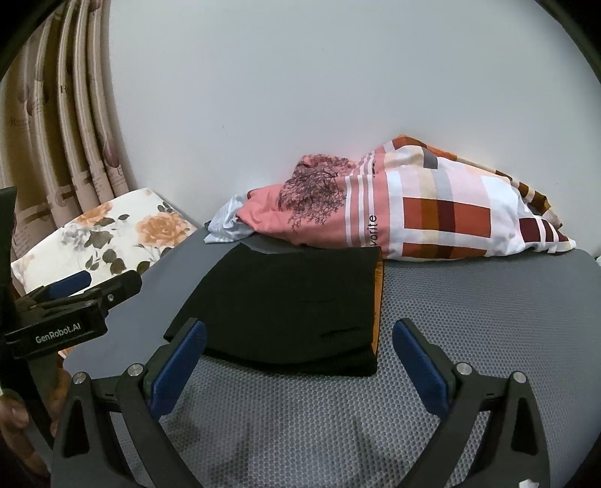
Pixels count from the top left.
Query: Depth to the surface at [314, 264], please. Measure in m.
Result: 0.343 metres.
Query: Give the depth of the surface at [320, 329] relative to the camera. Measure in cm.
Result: 24.9 centimetres.
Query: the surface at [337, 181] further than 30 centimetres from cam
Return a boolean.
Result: True
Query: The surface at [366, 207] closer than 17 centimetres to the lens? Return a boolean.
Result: False
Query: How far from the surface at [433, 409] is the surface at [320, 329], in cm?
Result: 19.2 centimetres.
